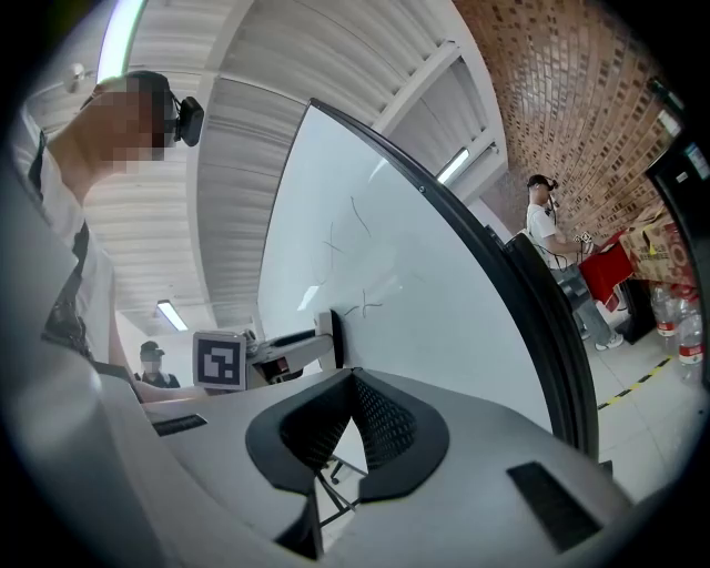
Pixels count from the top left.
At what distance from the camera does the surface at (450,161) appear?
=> Depth: 178.5 cm.
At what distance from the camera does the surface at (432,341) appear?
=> Depth: 16.2 cm.
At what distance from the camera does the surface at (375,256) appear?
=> Depth: 21.2 cm.
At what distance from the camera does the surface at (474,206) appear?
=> Depth: 199.5 cm.
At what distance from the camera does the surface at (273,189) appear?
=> Depth: 156.2 cm.
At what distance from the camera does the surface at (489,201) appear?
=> Depth: 187.1 cm.
